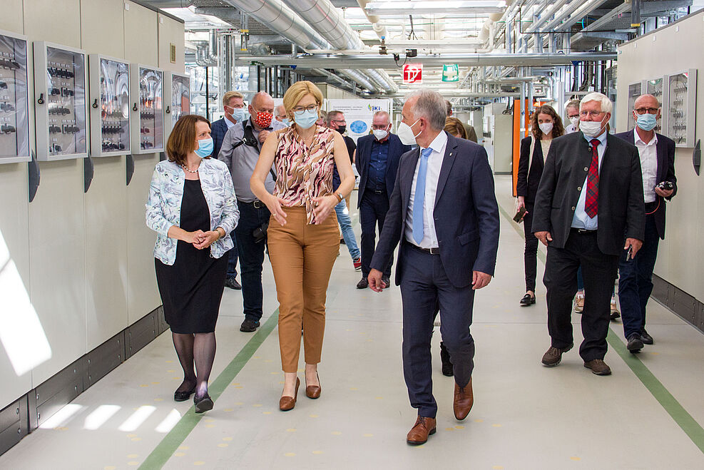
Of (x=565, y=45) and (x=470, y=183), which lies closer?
(x=470, y=183)

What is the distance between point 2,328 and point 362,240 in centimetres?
375

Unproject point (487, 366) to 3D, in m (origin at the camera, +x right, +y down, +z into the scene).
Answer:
(0.80, 0.78, 4.39)

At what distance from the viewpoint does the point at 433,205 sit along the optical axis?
124 inches

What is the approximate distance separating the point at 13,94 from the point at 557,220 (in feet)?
9.21

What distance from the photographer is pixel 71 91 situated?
3.67 meters

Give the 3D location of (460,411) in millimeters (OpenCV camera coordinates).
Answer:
(507, 824, 3480)

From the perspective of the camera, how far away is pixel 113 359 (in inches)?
167

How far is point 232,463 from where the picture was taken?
3.06 metres

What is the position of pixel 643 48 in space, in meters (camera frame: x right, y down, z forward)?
(2.51, -1.61, 6.39)

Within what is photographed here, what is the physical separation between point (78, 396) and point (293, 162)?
5.33 feet

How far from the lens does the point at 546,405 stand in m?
3.74

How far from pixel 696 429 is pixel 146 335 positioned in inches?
126

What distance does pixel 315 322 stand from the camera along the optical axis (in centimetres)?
385

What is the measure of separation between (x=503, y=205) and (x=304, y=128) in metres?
10.1

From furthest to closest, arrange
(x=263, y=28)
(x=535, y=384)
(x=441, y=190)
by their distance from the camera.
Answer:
1. (x=263, y=28)
2. (x=535, y=384)
3. (x=441, y=190)

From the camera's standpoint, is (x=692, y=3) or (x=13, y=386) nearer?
(x=13, y=386)

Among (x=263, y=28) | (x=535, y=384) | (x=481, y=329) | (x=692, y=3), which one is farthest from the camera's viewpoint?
(x=263, y=28)

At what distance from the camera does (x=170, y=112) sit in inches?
201

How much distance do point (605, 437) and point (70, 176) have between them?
2846mm

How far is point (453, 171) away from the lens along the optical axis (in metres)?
3.13

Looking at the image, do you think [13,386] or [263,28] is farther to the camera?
[263,28]

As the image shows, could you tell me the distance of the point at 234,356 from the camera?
180 inches
